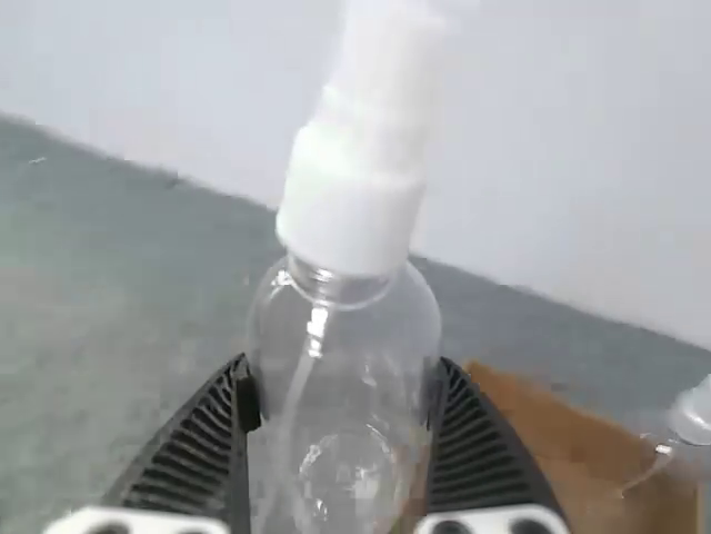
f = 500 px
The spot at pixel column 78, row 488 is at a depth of 31 centimetres.
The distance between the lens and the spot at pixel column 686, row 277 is 42 centimetres.
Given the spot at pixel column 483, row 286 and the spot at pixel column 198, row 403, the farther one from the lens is the spot at pixel column 483, row 286.
